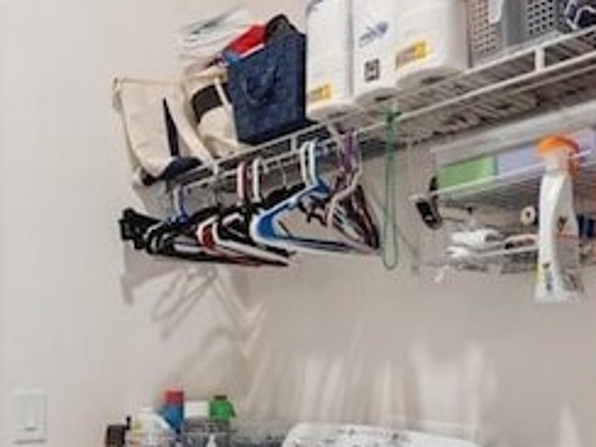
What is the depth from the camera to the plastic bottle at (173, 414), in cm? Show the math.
Opposite edges: (179, 388), (177, 435)
True size across the line of sight ≈ 12.4 cm
Apparent size = √((179 − 177)² + (435 − 388)²) = 47 px
Focal length ≈ 800 px
Depth = focal length × true size / apparent size = 800 × 12.4 / 47 = 211.1 cm
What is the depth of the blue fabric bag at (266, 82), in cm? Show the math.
Opposite edges: (280, 18), (284, 136)
True size across the line of sight ≈ 26.6 cm
Apparent size = √((284 − 280)² + (136 − 18)²) = 118 px
Depth = focal length × true size / apparent size = 800 × 26.6 / 118 = 180.3 cm
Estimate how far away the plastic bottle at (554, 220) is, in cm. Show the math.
Opposite edges: (558, 136), (558, 301)
True size across the line of sight ≈ 27.7 cm
Apparent size = 301 − 136 = 165 px
Depth = focal length × true size / apparent size = 800 × 27.7 / 165 = 134.3 cm
